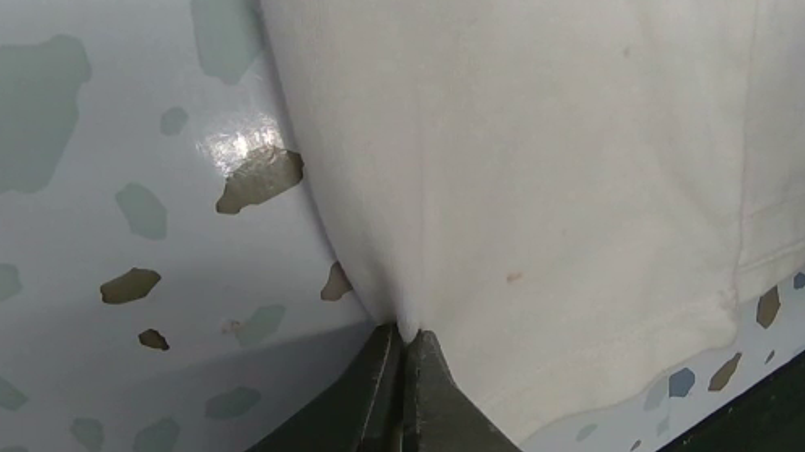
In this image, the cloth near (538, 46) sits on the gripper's right.
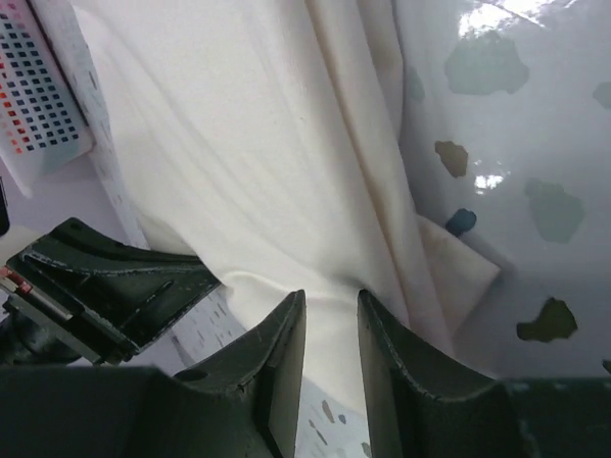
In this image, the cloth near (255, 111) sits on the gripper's left.
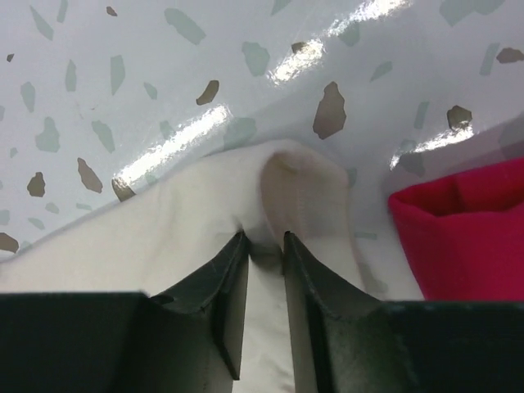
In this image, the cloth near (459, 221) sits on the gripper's right.
